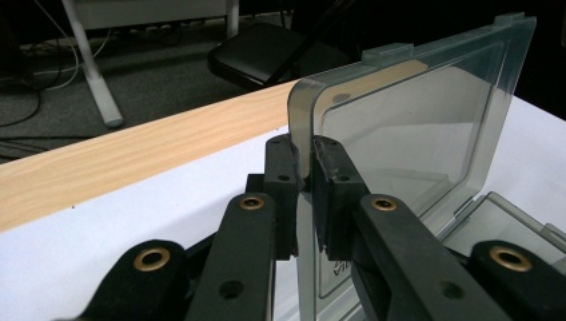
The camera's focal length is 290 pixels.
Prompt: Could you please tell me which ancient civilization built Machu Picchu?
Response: The Inca civilization.

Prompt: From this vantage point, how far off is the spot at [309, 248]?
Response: approximately 10.7 cm

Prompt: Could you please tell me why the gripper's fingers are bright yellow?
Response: They're actually black, with brass-coloured rings.

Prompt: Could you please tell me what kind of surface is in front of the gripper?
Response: A white tabletop with a wood-toned edge.

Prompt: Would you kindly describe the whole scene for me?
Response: A black two-fingered gripper is holding the edge of a clear plastic lid that stands open above a white table with a wood-toned edge. Beyond the table there is a dark floor with some cables, a pale table or desk leg, and what looks like a black chair.

